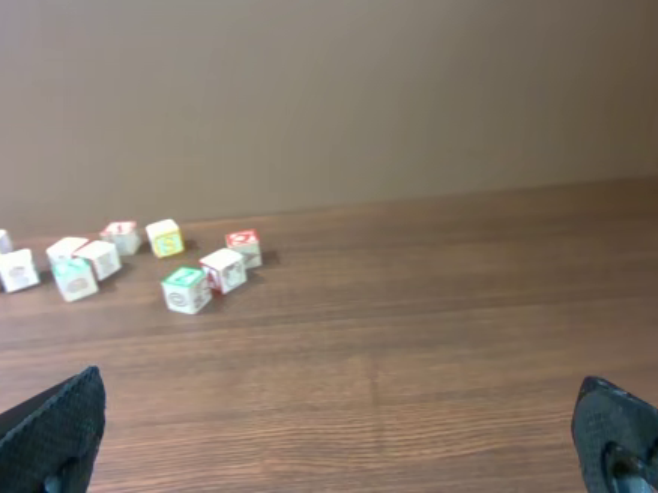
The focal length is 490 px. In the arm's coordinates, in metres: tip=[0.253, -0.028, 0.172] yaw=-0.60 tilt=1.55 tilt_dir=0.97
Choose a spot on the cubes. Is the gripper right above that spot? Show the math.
Cubes: at (185, 290)
Going straight down, the gripper lands: below the picture
Error right in the picture: about -0.147 m
Error up in the picture: about 0.291 m
Picture right, in the arm's axes = (cos(yaw), sin(yaw)) = (cos(-0.60), sin(-0.60)) = (0.825, -0.565)
Picture up, in the arm's axes = (-sin(yaw), cos(yaw)) = (0.565, 0.825)
Move = error right * picture right + error up * picture up = -0.147 * (0.825, -0.565) + 0.291 * (0.565, 0.825) = (0.043, 0.323) m
New position = tip + move = (0.253, -0.028) + (0.043, 0.323) = (0.296, 0.295) m
Length of the move = sqrt(0.043^2 + 0.323^2) = 0.326 m
Lined up (within 0.02 m)? 0.326 >= 0.02, so no
